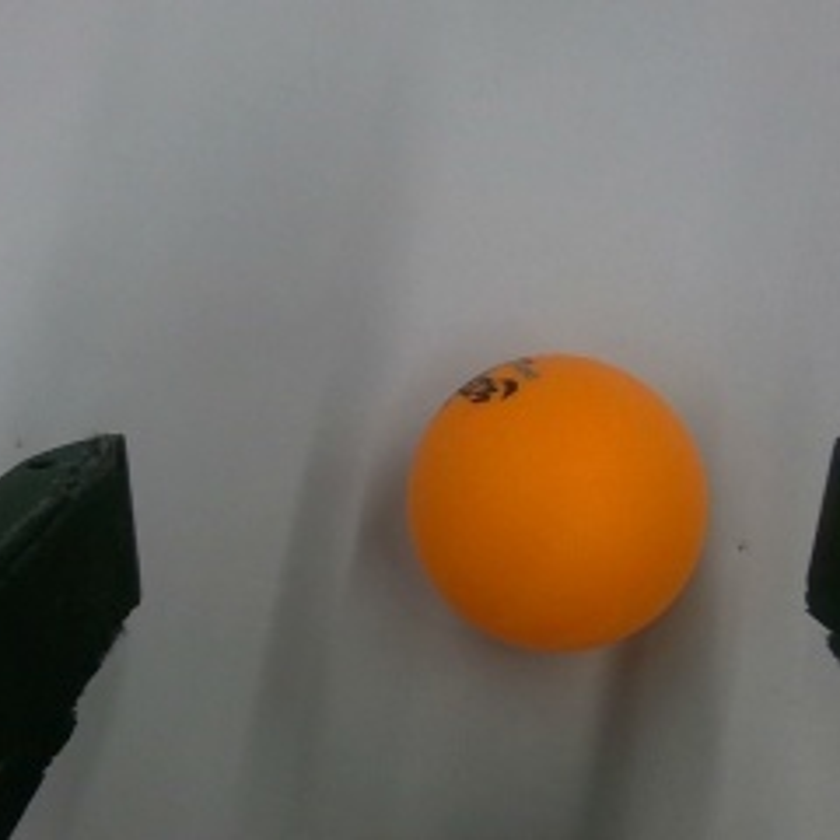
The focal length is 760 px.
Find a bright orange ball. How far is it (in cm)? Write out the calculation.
Pixel: (558, 505)
Edges: (432, 421), (680, 586)
Size in the image = √((680 - 432)² + (586 - 421)²) = 298 px
Physical size ≈ 3.9 cm
Depth = focal length × physical size / size in the image = 760 × 3.9 / 298 = 9.9 cm
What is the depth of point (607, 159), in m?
0.138
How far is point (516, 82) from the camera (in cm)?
14.2
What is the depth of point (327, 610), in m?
0.130
